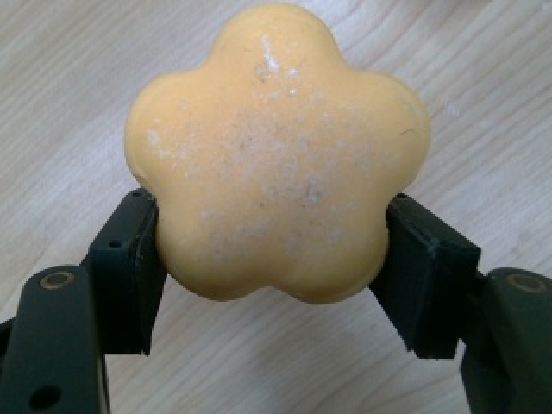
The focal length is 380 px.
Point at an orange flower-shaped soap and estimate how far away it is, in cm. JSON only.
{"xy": [278, 137], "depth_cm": 7.5}
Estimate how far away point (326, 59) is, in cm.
7.7
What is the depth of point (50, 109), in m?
0.146
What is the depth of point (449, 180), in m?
0.135
